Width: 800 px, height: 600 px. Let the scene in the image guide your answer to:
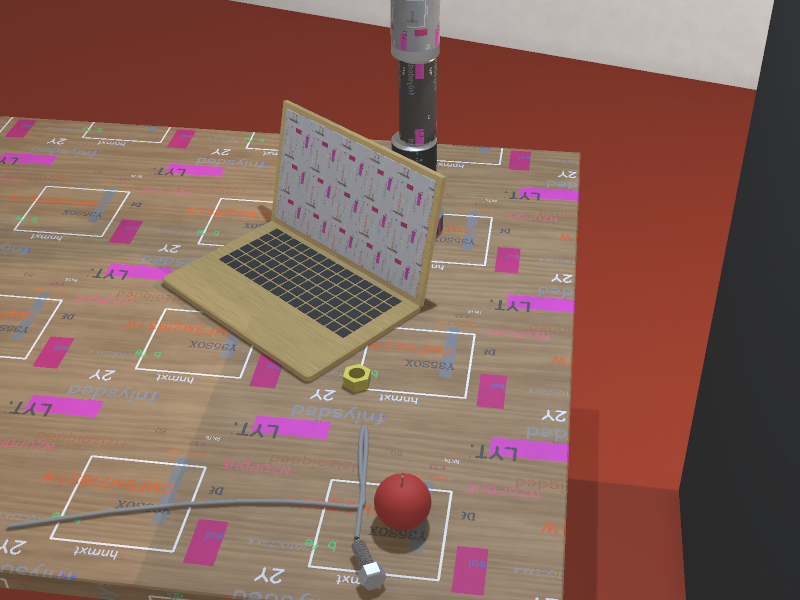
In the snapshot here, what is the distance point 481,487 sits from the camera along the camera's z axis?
1332 mm

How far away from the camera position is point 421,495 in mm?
1255

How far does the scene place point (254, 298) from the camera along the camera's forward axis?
160.6 cm

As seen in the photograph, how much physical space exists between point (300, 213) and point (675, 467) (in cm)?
114.1

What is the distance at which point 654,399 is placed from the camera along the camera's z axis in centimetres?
261.7

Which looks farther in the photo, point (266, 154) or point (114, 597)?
point (266, 154)

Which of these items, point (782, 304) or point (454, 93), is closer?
point (782, 304)

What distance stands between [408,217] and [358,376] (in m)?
0.231

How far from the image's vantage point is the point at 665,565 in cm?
223.6

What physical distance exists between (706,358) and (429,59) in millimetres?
903

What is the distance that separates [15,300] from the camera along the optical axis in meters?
1.627

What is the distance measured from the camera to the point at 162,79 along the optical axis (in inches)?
154.69

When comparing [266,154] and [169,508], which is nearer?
[169,508]

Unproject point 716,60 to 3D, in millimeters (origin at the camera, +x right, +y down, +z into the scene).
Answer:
(1047, -792, 3827)

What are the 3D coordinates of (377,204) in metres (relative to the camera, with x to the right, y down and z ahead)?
(-0.031, -0.132, 1.595)

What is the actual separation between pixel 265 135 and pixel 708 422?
3.064 ft

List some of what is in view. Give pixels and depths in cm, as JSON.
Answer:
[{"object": "laptop", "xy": [324, 250], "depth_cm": 169.6}, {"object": "bolt", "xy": [368, 567], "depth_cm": 120.8}]

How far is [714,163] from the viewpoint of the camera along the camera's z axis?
3450 millimetres
